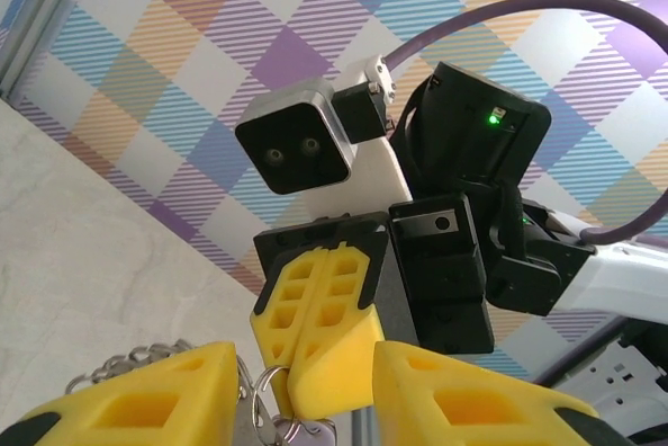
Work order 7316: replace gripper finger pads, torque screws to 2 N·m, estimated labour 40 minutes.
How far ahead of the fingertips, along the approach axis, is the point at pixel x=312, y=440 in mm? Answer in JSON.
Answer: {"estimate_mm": 27}
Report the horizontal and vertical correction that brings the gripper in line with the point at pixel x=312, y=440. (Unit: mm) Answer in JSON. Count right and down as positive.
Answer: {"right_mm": 3, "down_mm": 63}
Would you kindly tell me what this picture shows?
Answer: A robot arm with a black and white body holds a metal ring and chain in its yellow gripper fingers, with another pair of yellow fingers in the foreground and a colourful checked pattern behind.
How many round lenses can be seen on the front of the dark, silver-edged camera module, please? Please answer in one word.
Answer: Two
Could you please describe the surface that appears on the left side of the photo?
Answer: It is a smooth, pale surface with a faint marbled look.
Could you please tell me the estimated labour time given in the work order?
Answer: The estimated labour time is 40 minutes.
